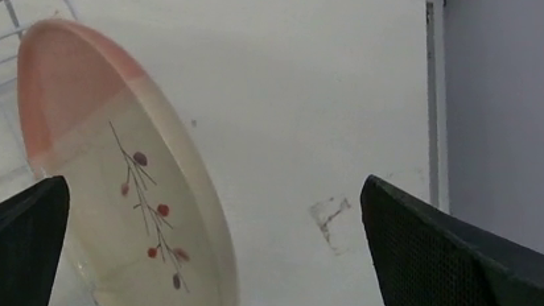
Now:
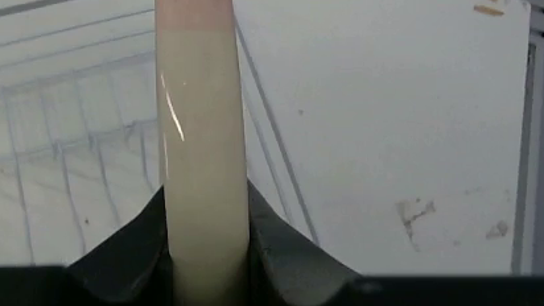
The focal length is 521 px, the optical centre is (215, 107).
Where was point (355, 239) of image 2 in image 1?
[271, 255]
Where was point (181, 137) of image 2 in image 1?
moved
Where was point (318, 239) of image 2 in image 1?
[231, 264]
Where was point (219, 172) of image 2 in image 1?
moved
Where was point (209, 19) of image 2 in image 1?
moved
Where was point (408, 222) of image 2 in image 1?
[324, 224]
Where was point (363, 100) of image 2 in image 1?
[261, 97]
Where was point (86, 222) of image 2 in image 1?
out of view
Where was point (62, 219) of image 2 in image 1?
out of view
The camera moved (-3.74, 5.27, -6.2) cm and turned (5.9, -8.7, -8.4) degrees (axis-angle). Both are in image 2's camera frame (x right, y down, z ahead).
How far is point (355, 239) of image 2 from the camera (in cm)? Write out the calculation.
Match in image 1: (271, 255)
Lens distortion: small
Without the rotation = (271, 255) rotated by (-5.9, 8.7, 8.4) degrees = (328, 333)
Disparity in y = 333 - 239 = 94 px
Pixels from centre = 333 - 107 = 226 px
Depth = (focal length · move down - pixels from centre · move ahead) / disparity = (521 · 5.27 - 226 · (-6.2)) / 94 = (2745.67 - (-1401.2)) / 94 = 4146.87 / 94 = 44.1 cm
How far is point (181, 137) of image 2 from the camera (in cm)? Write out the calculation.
Match in image 1: it moved, so can't triangulate
Depth by eye ≈ 9.4 cm
